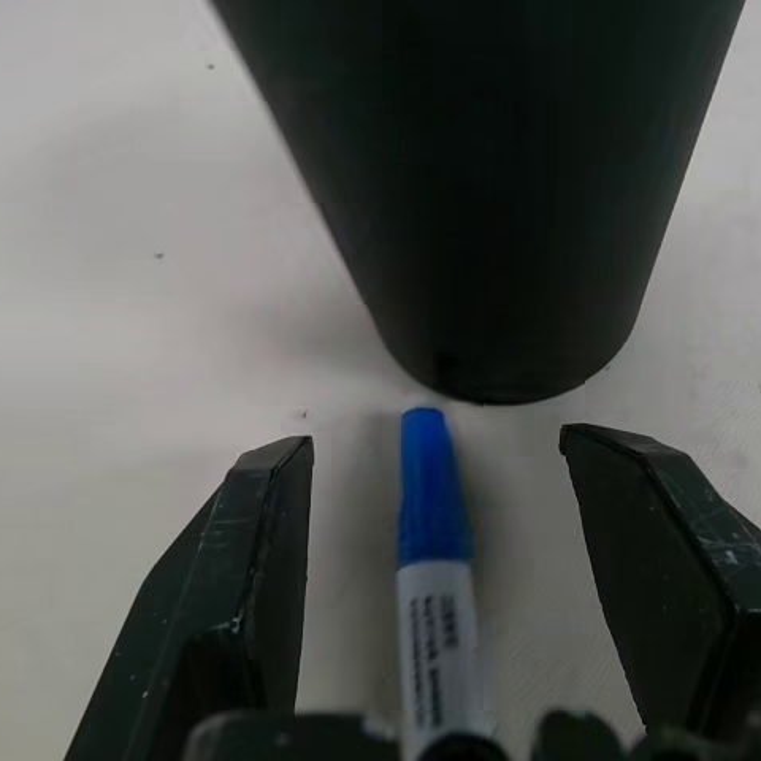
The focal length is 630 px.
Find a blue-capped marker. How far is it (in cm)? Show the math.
Location: (439, 669)
Edges: (398, 584), (471, 582)
Span in pixels = √((471 - 398)² + (584 - 582)²) = 73 px
Physical span ≈ 1.2 cm
Distance = focal length · physical span / span in pixels = 630 · 1.2 / 73 = 10.4 cm
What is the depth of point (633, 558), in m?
0.079
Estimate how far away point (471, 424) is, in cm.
12.9
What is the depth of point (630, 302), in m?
0.114
